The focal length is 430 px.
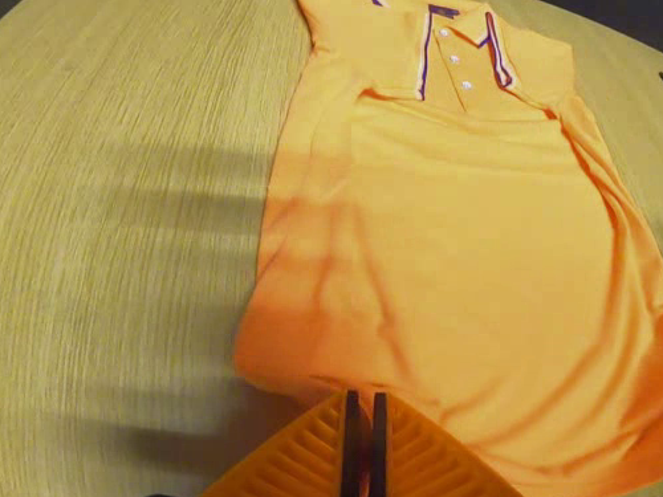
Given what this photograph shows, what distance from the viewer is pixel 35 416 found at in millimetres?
166

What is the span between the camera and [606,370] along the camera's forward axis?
0.23 m

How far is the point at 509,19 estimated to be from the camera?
463mm

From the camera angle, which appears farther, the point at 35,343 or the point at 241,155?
the point at 241,155

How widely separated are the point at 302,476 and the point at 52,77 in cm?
36.9

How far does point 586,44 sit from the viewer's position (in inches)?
18.93

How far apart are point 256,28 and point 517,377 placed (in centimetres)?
38.6

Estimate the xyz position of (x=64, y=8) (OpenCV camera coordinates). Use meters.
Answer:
(-0.304, -0.288, 0.324)

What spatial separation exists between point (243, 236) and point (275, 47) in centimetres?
21.2

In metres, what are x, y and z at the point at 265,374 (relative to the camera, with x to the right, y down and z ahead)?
(-0.033, 0.071, 0.202)

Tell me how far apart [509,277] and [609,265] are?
3.84 inches

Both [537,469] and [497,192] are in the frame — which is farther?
[497,192]

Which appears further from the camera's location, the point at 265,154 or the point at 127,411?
the point at 265,154

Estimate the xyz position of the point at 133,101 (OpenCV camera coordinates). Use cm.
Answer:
(-15.1, -12.1, 27.5)

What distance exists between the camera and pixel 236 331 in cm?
21.2

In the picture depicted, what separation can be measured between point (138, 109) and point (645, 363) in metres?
0.42

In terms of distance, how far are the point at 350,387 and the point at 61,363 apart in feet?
0.51

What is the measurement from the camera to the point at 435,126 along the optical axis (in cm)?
30.9

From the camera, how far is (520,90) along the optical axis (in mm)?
357

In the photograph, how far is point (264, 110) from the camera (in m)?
0.29

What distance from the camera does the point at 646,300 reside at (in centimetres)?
25.3
